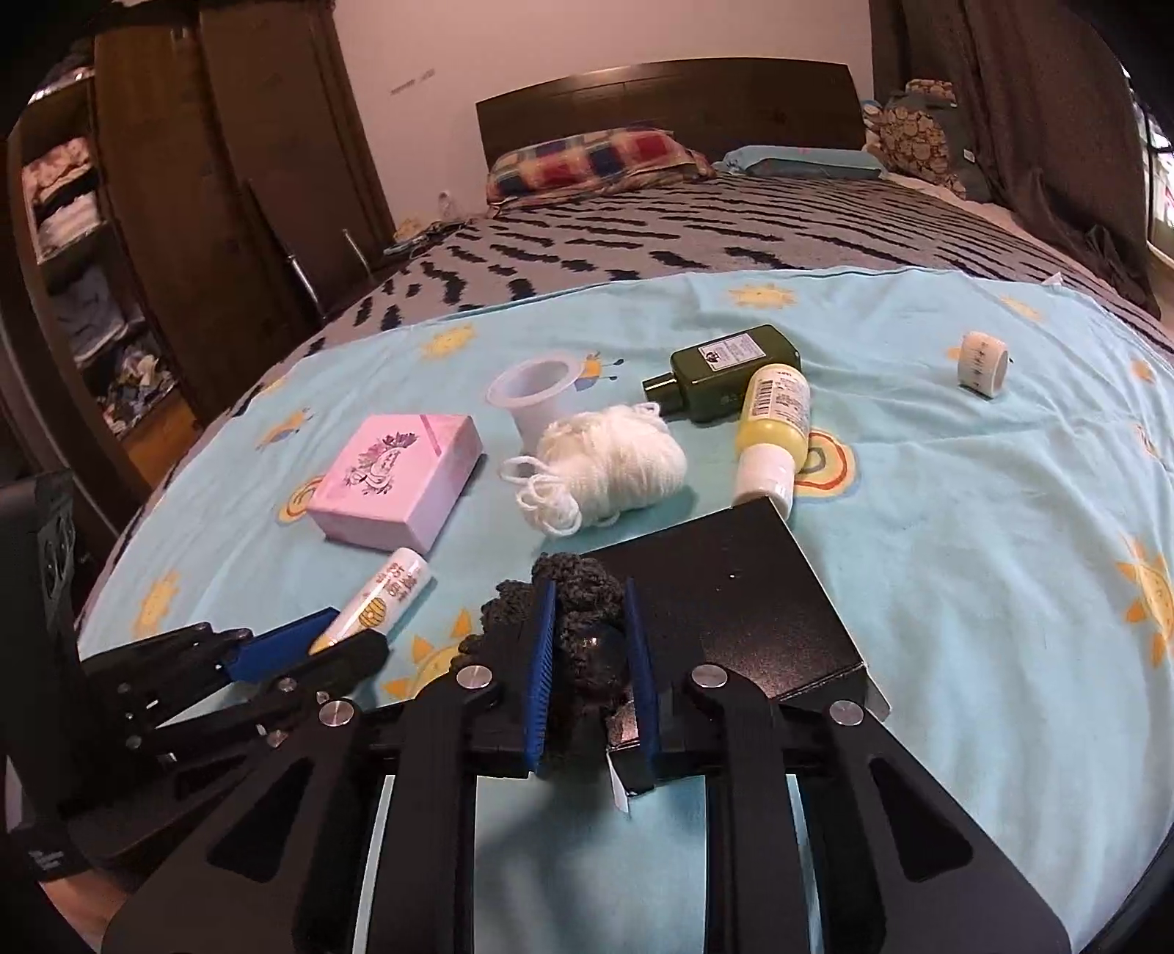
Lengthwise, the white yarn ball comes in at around 6 centimeters.
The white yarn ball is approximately 4 centimeters in width.
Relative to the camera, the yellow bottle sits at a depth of 17 centimeters.
